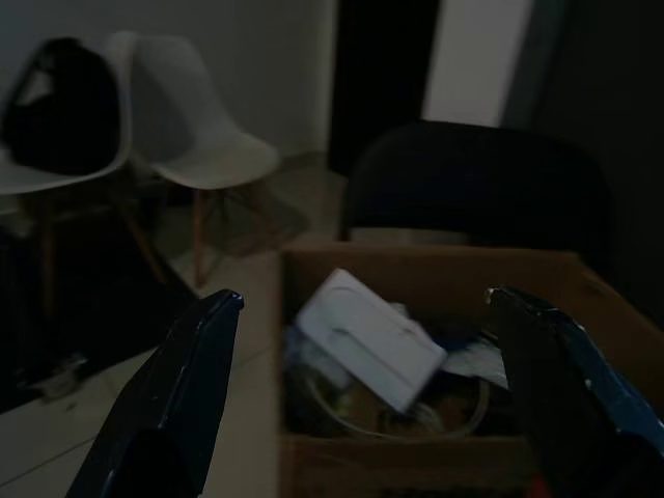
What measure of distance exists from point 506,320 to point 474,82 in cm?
69.9

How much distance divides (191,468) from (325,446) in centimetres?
30.9

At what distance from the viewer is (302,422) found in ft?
1.672

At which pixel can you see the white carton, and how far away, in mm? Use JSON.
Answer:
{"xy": [367, 337], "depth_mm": 563}

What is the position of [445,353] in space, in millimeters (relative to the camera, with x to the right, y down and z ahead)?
(140, 139, 555)

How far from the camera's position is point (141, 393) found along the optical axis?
72 millimetres

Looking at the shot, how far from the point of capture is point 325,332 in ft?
1.862

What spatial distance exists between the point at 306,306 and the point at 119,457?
1.705 ft

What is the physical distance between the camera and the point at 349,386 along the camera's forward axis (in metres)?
0.550

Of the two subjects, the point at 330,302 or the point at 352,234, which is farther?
the point at 352,234

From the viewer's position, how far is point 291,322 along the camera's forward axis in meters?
0.592

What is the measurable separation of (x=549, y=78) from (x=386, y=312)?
20.04 inches

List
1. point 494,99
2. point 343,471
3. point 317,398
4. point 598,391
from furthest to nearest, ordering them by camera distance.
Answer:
point 494,99
point 317,398
point 343,471
point 598,391

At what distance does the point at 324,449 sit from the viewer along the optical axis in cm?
35.7

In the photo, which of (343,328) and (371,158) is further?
(371,158)

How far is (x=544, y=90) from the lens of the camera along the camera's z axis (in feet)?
2.441

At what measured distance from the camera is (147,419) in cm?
6.7

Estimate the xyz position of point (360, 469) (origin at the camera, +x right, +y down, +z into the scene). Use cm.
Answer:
(2.0, 19.8, 37.6)
